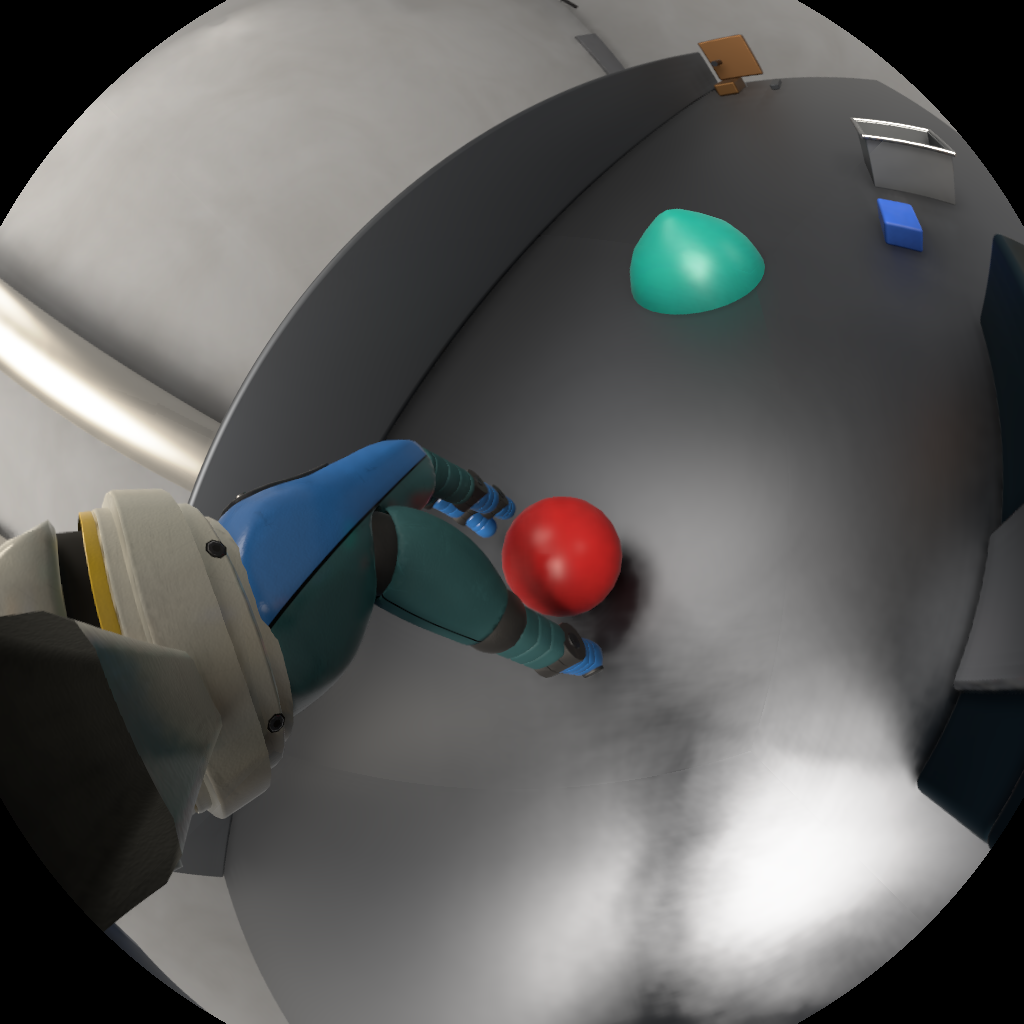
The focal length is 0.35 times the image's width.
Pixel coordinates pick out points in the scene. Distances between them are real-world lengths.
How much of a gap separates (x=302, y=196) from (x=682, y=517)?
3.721 ft

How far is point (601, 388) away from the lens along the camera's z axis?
9.00 inches

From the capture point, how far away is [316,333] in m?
0.328

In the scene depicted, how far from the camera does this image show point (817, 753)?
3.00 inches

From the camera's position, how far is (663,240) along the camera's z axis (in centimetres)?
18.2

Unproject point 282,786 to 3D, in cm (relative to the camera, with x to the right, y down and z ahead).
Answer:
(-30.8, 36.9, 30.0)

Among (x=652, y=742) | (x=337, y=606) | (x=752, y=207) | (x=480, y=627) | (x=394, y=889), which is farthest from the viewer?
(x=752, y=207)

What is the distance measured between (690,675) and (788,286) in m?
0.253

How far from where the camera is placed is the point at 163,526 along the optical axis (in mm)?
34

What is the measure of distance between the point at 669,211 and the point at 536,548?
256 mm

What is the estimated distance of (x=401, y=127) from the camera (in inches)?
22.70

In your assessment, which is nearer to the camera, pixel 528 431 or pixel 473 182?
pixel 528 431

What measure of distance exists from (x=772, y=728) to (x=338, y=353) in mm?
486

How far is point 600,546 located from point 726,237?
236mm

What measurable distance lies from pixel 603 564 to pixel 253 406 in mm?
398

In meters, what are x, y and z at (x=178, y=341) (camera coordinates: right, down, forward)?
(-0.832, -0.426, 0.524)

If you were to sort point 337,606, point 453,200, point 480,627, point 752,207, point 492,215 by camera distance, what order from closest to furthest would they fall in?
point 337,606 < point 480,627 < point 752,207 < point 453,200 < point 492,215

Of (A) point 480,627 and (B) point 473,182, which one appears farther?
(B) point 473,182

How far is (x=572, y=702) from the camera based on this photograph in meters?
0.155

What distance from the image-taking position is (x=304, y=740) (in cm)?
29.9

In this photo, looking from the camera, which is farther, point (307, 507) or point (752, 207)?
point (752, 207)

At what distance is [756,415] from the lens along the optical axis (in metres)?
0.150

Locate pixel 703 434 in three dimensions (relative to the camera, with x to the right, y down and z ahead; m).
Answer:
(0.103, -0.042, 0.167)
